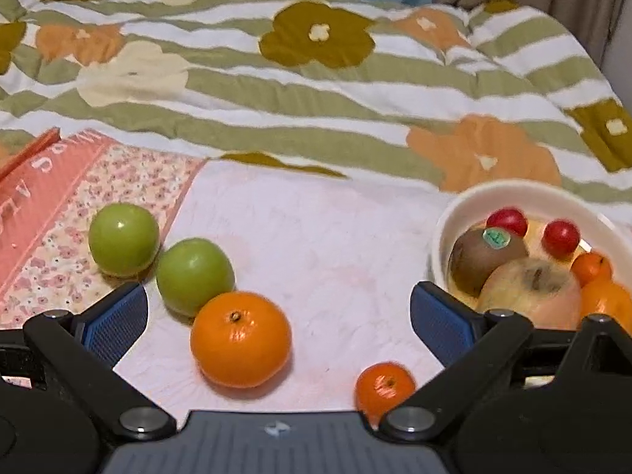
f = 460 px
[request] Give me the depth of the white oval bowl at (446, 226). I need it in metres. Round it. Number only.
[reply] 0.33
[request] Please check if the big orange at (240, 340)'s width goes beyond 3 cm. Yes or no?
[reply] yes
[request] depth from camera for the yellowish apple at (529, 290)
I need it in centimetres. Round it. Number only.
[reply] 24
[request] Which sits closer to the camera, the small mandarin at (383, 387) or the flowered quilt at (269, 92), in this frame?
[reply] small mandarin
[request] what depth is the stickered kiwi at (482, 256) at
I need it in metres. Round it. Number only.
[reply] 0.29
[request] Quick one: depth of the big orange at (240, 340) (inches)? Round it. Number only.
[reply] 10
